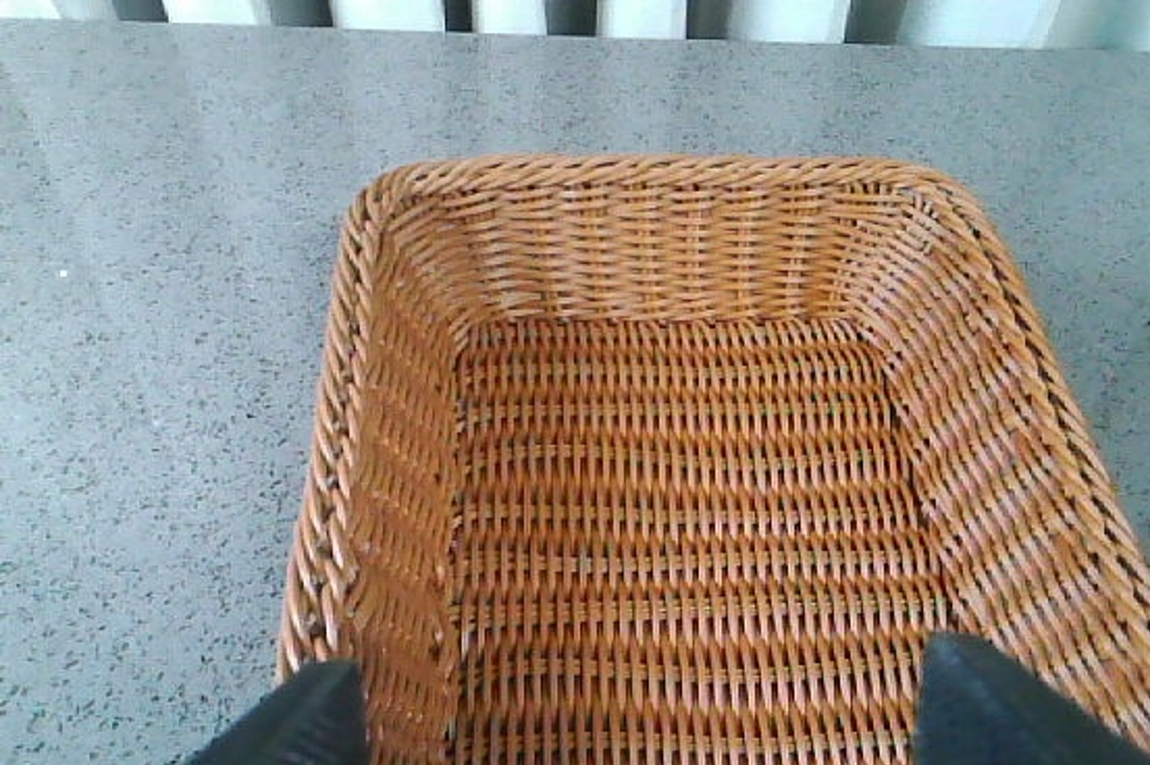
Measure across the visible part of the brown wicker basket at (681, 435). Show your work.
Physical size ≈ 24.3 cm
Opposite edges: (290, 575), (1148, 575)
Apparent size = 1148 − 290 = 858 px
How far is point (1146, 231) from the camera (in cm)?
50.8
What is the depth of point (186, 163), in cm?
48.2
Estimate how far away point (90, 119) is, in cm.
49.7
